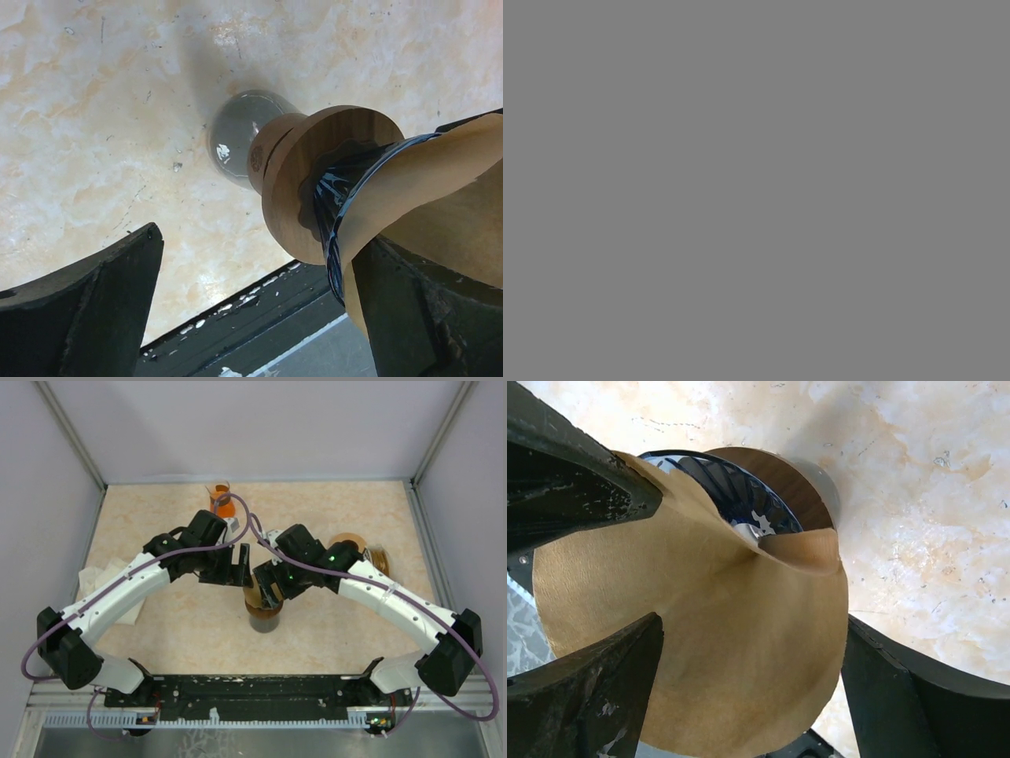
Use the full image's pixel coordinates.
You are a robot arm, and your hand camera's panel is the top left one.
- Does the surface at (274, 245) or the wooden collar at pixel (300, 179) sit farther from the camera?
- The surface at (274, 245)
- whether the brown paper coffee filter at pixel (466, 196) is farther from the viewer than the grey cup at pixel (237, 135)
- No
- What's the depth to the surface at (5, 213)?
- Approximately 266 millimetres
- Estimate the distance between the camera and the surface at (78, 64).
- Approximately 250 millimetres
